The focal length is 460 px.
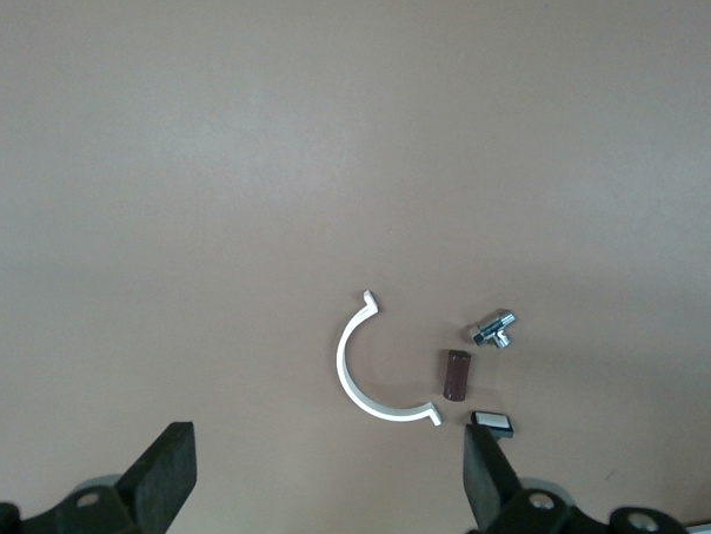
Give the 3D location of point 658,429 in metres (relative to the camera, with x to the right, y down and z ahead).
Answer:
(0.398, 0.213, 0.586)

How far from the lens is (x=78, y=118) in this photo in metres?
0.611

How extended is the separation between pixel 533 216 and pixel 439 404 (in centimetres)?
27.6

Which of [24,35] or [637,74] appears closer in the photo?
[637,74]

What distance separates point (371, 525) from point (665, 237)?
55.1 cm

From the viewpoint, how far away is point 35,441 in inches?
26.85

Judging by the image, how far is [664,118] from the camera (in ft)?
1.770

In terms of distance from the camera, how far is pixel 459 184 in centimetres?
57.3

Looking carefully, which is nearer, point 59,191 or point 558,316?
point 558,316

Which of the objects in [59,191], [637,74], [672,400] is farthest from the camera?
[59,191]

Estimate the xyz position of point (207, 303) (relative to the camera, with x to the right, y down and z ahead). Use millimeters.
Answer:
(-203, 50, 627)

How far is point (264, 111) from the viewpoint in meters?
0.585

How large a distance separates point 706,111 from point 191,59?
631 millimetres

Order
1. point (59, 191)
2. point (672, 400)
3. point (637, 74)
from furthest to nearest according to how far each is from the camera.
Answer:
point (59, 191), point (672, 400), point (637, 74)

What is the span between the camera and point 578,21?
0.536 metres

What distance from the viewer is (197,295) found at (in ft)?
2.056

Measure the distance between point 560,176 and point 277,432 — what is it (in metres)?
0.508

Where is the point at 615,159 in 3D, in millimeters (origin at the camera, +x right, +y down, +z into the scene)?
(315, -130, 551)

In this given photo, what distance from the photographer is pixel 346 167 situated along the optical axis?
584mm

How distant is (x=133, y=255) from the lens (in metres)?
0.628

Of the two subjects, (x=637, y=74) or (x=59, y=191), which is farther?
(x=59, y=191)

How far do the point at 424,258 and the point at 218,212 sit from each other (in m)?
0.279

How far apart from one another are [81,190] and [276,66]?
315 mm
